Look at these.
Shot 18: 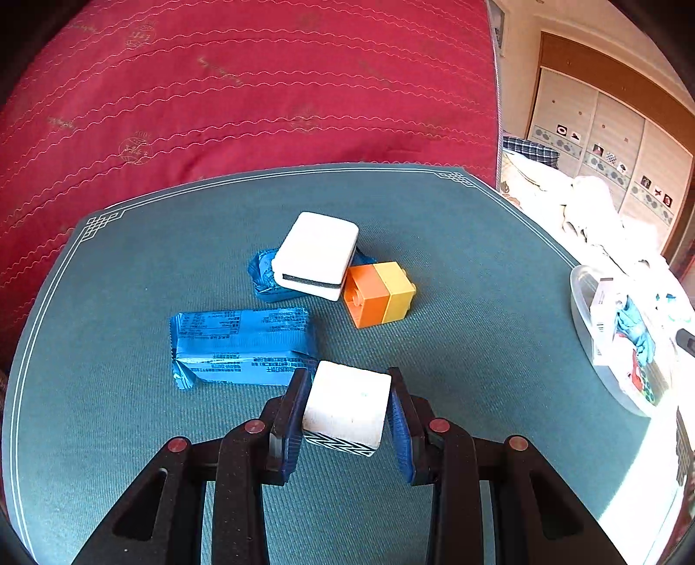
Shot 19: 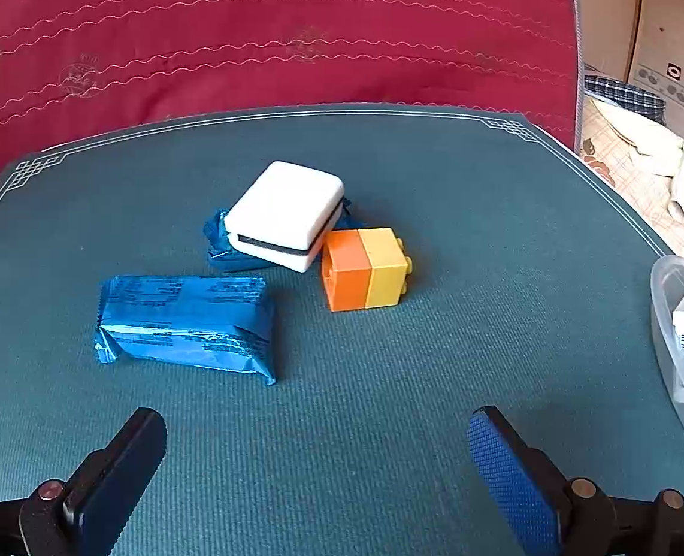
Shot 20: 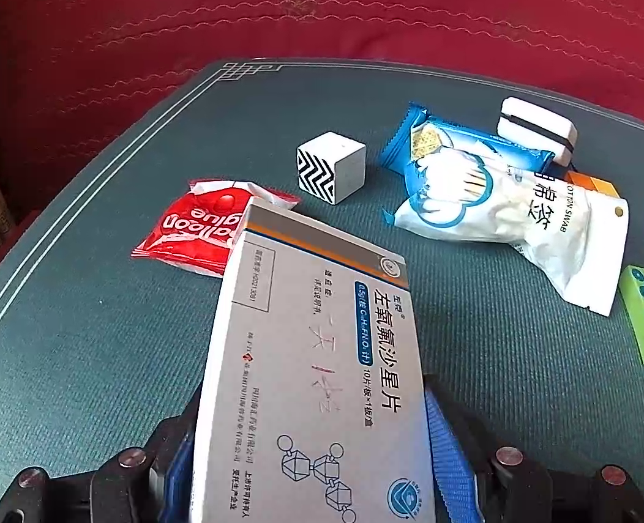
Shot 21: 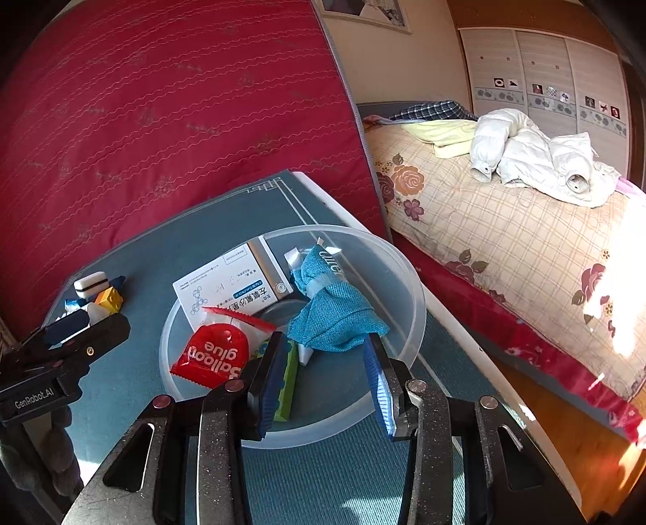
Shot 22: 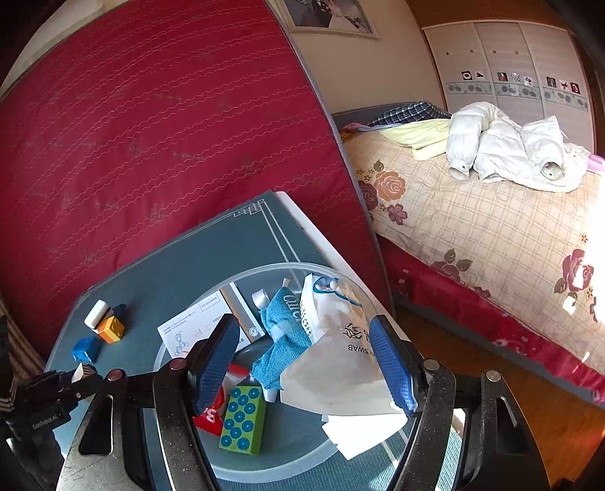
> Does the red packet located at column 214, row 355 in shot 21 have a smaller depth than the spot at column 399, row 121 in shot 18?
Yes
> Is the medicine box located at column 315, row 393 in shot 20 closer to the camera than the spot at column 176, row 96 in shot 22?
Yes
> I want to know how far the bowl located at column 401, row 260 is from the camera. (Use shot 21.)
0.203 meters
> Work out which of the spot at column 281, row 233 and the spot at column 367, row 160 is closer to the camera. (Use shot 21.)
The spot at column 281, row 233
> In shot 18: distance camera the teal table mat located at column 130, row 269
0.206 meters
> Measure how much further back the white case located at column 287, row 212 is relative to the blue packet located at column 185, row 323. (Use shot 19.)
0.026 meters
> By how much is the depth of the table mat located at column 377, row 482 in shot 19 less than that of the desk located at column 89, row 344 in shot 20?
0.026 meters
